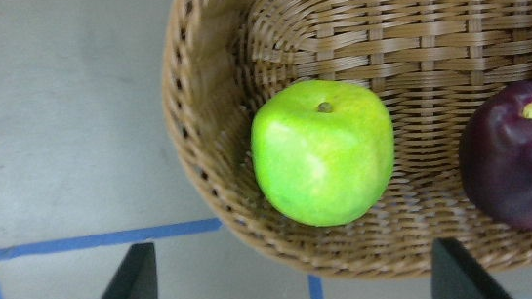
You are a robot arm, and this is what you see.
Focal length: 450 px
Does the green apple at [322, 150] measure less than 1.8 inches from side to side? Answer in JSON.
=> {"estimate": false}
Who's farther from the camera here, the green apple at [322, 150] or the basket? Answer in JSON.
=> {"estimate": "basket"}
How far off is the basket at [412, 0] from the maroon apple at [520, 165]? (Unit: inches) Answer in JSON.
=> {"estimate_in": 4.5}
